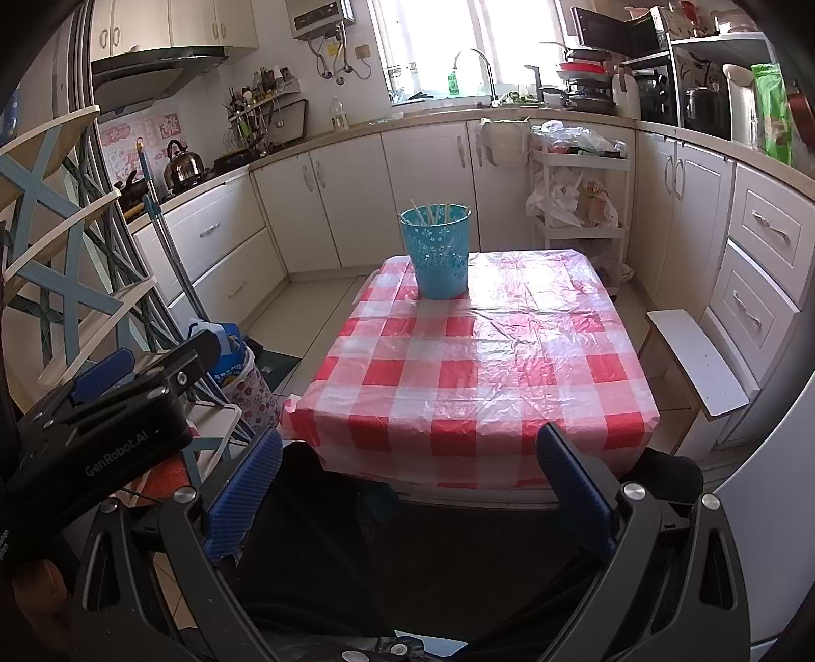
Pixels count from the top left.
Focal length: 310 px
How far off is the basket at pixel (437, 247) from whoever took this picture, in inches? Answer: About 20.7 inches.
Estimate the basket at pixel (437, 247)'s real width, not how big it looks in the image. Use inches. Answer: Around 4.4 inches across.
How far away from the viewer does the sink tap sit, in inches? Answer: 48.1 inches from the camera.
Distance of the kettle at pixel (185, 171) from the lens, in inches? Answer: I'd say 45.2 inches.
